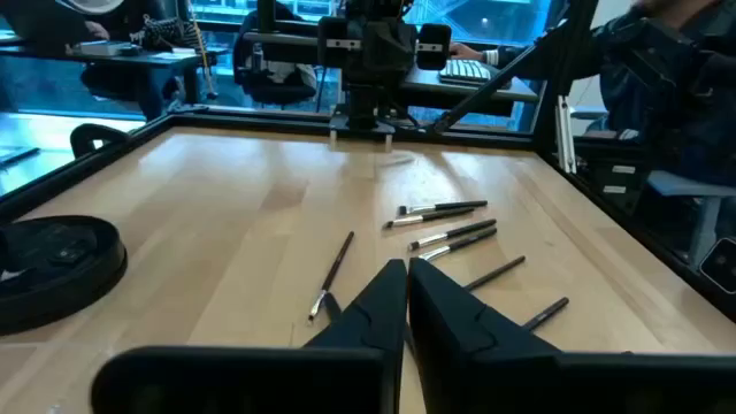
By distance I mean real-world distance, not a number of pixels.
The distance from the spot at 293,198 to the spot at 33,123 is 352.2 centimetres.
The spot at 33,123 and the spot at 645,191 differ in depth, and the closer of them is the spot at 645,191.
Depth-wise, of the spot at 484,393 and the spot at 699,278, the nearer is the spot at 484,393.
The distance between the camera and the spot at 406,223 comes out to 45.2 centimetres.
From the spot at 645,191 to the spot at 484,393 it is 93.3 centimetres.
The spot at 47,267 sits 28.2 centimetres from the camera.
